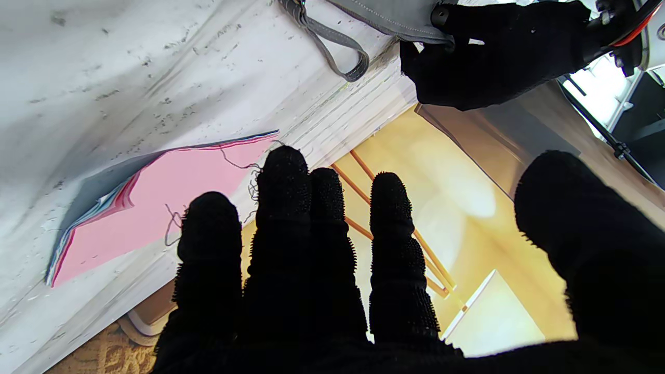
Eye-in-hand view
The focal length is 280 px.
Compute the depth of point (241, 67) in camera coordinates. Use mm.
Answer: 158 mm
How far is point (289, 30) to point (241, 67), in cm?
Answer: 3.4 cm
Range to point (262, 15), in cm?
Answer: 13.8 cm
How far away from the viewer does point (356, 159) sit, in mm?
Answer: 654 mm
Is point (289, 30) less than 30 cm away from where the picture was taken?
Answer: yes
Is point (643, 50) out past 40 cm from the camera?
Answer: no
